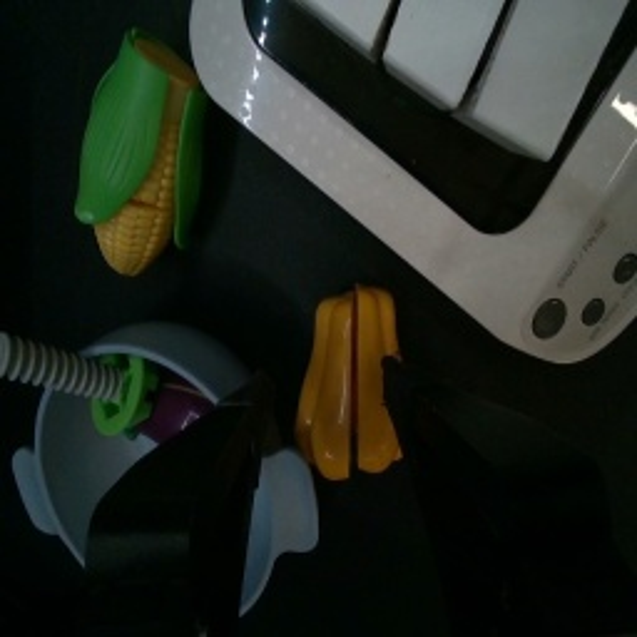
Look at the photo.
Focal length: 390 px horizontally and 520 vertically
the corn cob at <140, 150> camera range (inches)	6
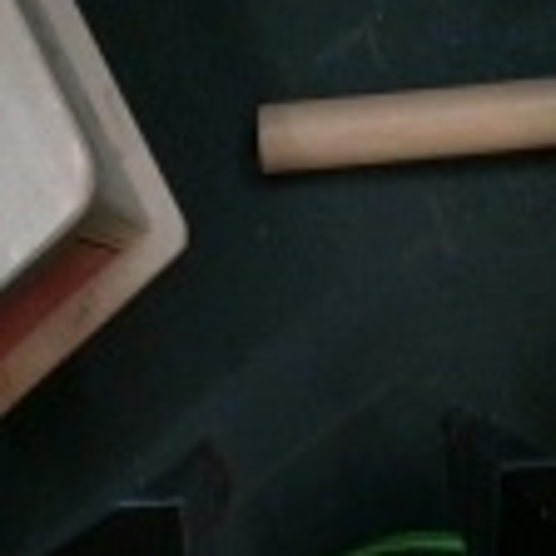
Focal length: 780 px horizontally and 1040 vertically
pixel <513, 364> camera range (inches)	8
